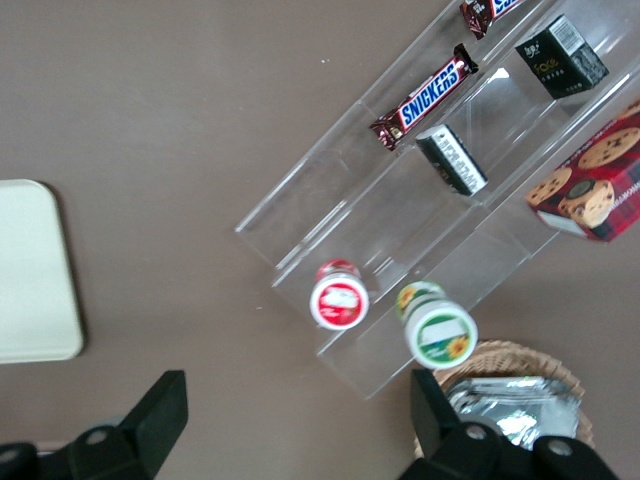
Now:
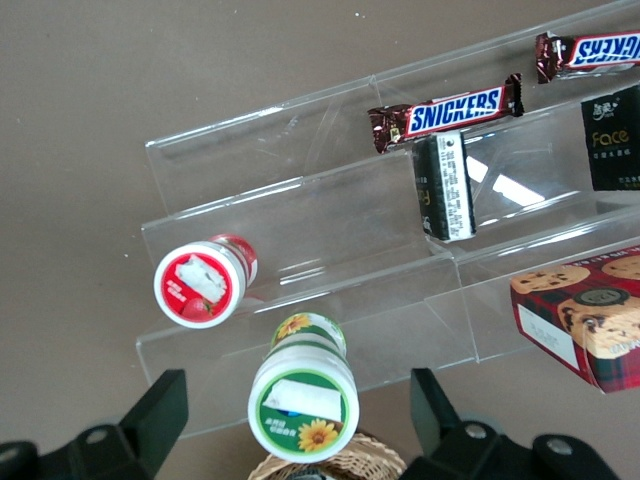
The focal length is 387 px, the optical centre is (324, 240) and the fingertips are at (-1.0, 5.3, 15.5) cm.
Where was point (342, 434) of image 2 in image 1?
[471, 339]
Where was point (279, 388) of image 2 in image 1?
[425, 332]
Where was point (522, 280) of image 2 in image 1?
[532, 195]
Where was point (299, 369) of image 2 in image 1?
[429, 318]
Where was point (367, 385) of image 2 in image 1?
[469, 307]
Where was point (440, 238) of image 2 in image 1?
[466, 194]
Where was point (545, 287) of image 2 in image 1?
[547, 195]
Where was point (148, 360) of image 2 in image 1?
[331, 360]
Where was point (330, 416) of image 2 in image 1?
[459, 333]
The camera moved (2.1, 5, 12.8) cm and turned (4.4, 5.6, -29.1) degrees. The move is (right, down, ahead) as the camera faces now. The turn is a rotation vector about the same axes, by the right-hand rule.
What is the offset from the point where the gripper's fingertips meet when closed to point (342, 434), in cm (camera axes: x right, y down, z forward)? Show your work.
In image 1: (471, 339)
Lens distortion: small
With the camera's turn undone = (471, 339) rotated by (-4.4, -5.6, 29.1) degrees = (361, 418)
Shift in x = 361 - 342 = 19 px
Pixels from centre = 361 - 324 = 37 px
Depth = (focal length * move right - pixels from centre * move ahead) / shift = (387 * 2.1 - 37 * 12.8) / 19 = (812.7 - 473.6) / 19 = 339.1 / 19 = 17.8 cm
Right of the camera = (x - centre x) * depth / focal length = (342 - 324) * 17.8 / 387 = 0.8 cm
Down from the camera = (y - centre y) * depth / focal length = (434 - 240) * 17.8 / 387 = 8.9 cm
Offset = (right, down, depth) - fingertips = (0.8, 8.9, 17.8) - (-1.0, 5.3, 15.5) = (1.8, 3.6, 2.3) cm
Is that point where the fingertips would close? no
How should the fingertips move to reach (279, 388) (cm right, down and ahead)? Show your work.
In image 1: (425, 332)
Lens distortion: small
With the camera's turn undone = (425, 332) rotated by (-4.4, -5.6, 29.1) degrees = (324, 390)
Shift in x = 324 - 279 = 45 px
Pixels from centre = 324 - 324 = 0 px
Depth = (focal length * move right - pixels from centre * move ahead) / shift = (387 * 2.1 - 0 * 12.8) / 45 = (812.7 - 0) / 45 = 812.7 / 45 = 18.1 cm
Right of the camera = (x - centre x) * depth / focal length = (279 - 324) * 18.1 / 387 = -2.1 cm
Down from the camera = (y - centre y) * depth / focal length = (388 - 240) * 18.1 / 387 = 6.9 cm
Offset = (right, down, depth) - fingertips = (-2.1, 6.9, 18.1) - (-1.0, 5.3, 15.5) = (-1.1, 1.6, 2.6) cm
Is that point where the fingertips would close? no
